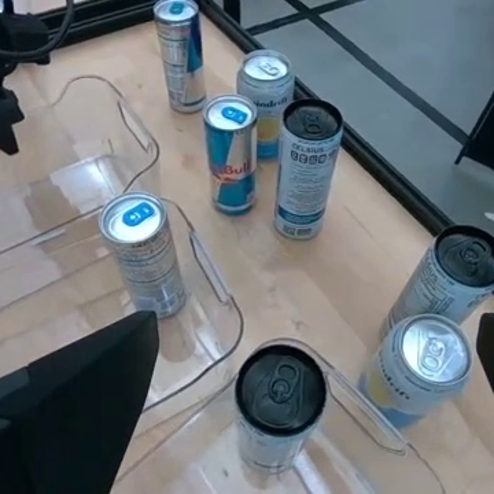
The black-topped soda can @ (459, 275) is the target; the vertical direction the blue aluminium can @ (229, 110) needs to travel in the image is down.
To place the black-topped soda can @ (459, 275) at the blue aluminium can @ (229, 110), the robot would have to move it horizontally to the left in the image.
